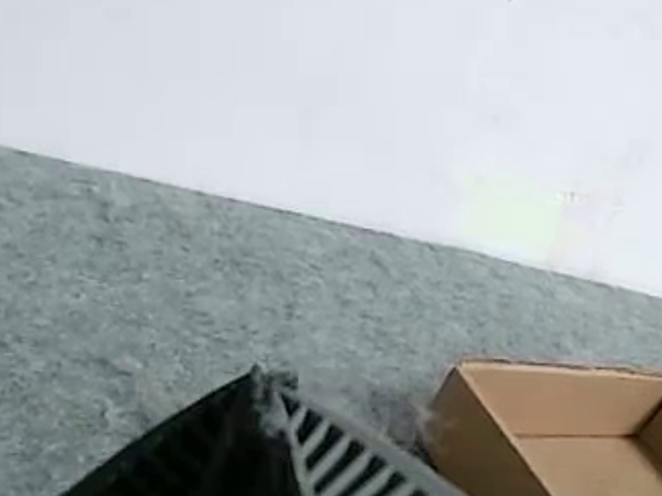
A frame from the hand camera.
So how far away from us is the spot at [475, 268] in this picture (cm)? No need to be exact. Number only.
58
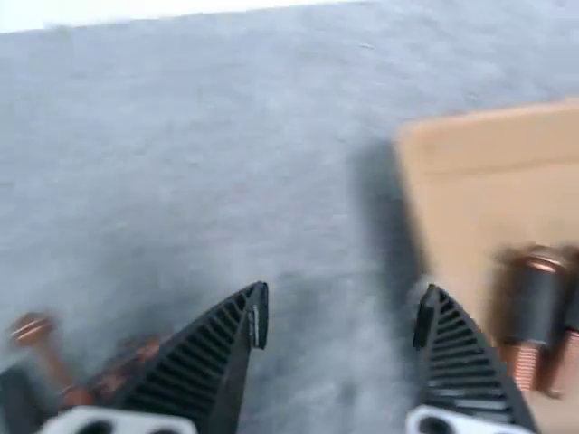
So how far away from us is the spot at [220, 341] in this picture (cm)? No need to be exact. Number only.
10
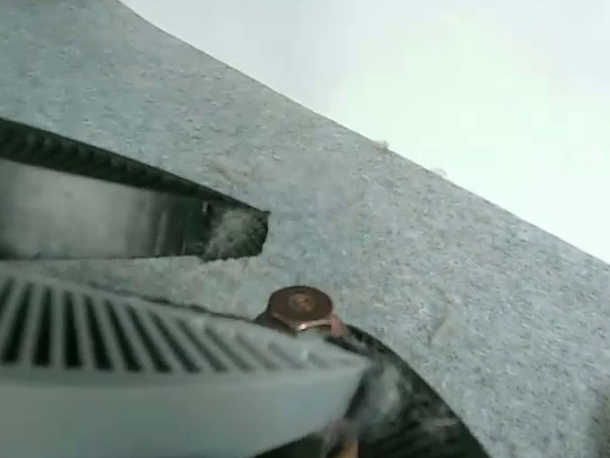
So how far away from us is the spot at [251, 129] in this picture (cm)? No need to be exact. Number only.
47
